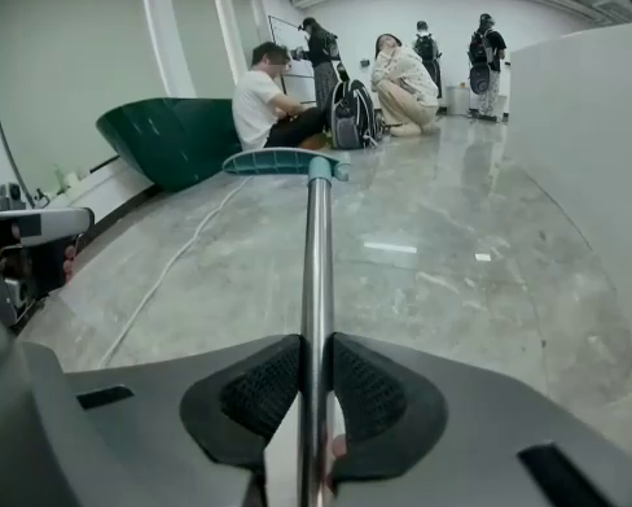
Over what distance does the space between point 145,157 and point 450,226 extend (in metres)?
1.656

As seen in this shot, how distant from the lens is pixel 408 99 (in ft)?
3.544

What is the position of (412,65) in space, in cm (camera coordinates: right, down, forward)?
(66.8, -127.3, 91.8)

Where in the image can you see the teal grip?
[280, 164]

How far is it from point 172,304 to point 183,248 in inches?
10.02

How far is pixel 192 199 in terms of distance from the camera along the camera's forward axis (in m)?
1.030

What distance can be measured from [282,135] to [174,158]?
0.764 metres

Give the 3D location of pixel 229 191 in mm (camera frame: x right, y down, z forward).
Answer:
(-458, -325, 956)

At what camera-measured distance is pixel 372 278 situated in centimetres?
37.8

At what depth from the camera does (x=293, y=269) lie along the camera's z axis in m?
0.437

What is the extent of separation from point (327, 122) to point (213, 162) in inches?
35.86

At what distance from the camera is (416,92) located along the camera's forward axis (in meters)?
1.030

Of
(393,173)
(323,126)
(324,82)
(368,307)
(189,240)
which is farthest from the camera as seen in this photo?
(324,82)

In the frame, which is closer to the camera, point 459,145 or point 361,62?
point 459,145

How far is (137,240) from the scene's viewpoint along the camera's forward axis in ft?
2.530

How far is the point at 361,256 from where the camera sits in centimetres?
42.7

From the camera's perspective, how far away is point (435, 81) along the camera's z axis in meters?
2.045

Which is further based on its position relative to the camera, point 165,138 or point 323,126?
point 323,126
